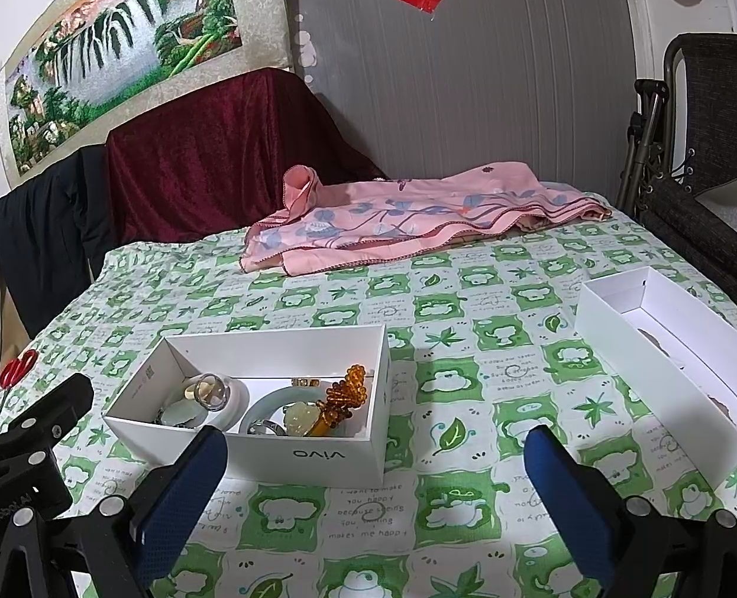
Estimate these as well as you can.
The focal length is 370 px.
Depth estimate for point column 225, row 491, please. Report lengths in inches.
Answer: I'd say 7.2 inches.
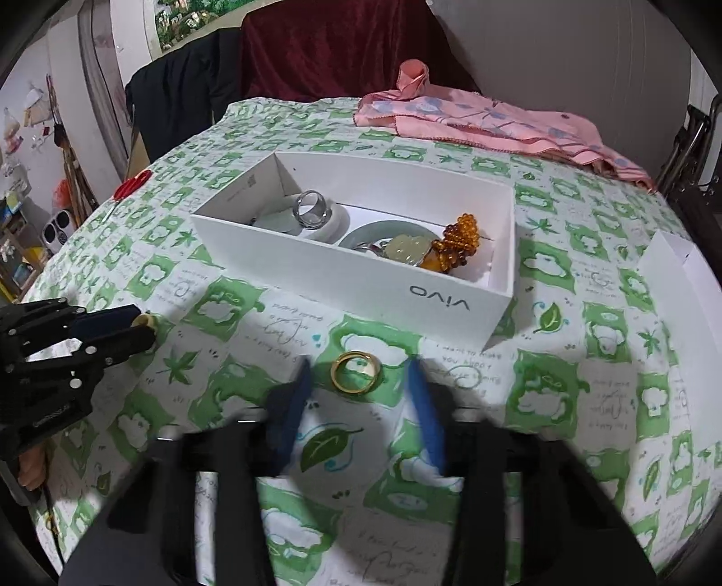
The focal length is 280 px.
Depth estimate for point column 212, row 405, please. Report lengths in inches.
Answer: I'd say 4.6 inches.
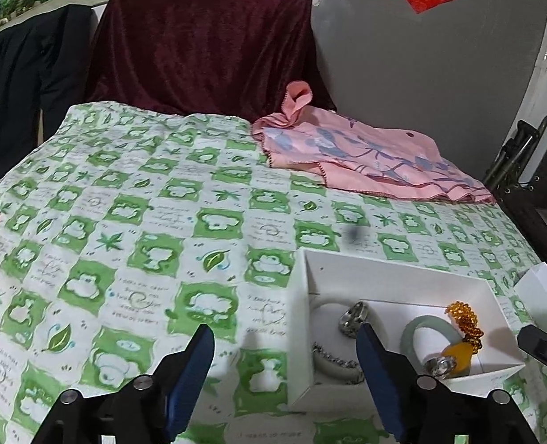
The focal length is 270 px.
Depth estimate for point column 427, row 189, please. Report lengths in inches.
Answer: I'd say 15.5 inches.
